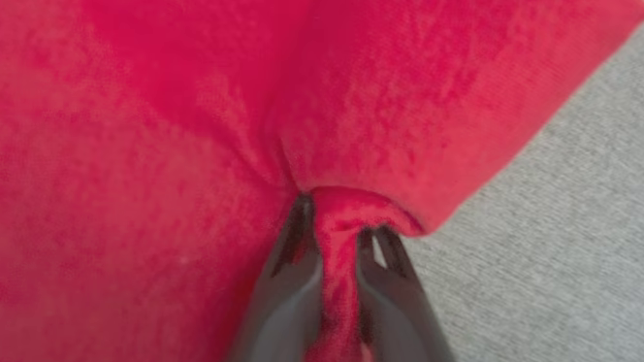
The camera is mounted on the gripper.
Seen from the camera, the spot at pixel (526, 304) lies at a depth of 15cm.
From the viewpoint of this photo, the spot at pixel (168, 307) is 13cm away.
By my estimate, the spot at pixel (472, 215) is 15cm from the camera.
By my estimate, the spot at pixel (507, 349) is 15cm from the camera.
Given the spot at pixel (459, 294) and the spot at pixel (51, 293), the farther one from the lens is the spot at pixel (459, 294).
